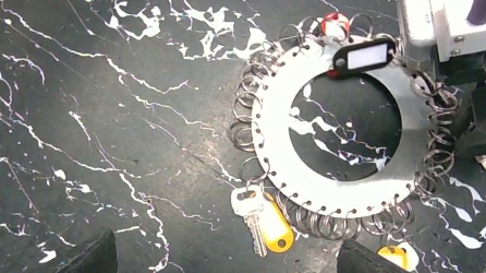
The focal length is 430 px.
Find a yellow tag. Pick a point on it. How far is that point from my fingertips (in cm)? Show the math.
Where the fingertips would meet: at (221, 245), depth ≈ 14.9 cm
Yellow tag: at (276, 232), depth ≈ 31.9 cm
Forward = object depth − fingertip depth = 31.9 − 14.9 = 17.0 cm
Right of the fingertips ≈ 3.9 cm
Down from the fingertips ≈ 1.2 cm
Total distance = √(forward² + right² + down²) = √(17.0² + 3.9² + 1.2²) = 17.5 cm
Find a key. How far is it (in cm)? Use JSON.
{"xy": [247, 199], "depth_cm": 32.2}
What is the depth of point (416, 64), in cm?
18.9
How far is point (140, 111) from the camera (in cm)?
32.7
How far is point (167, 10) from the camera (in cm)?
33.3
